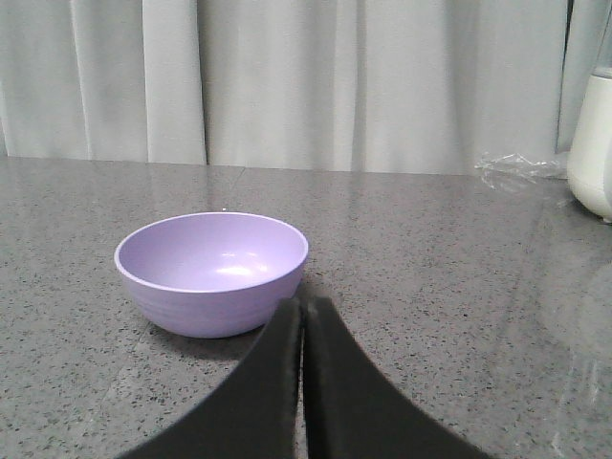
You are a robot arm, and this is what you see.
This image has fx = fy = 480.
Query: Edge to edge, how wide is the bowl at pixel (211,272), in mm? Leave out the unit.
Result: 113
Query: How far does the white appliance at pixel (593,143) lie from the point of view of this shot, in mm? Leave out the unit.
Result: 549
Query: How far is the bowl at pixel (211,272) to the white appliance at pixel (593,143), in mm? Leave out the unit.
Result: 455
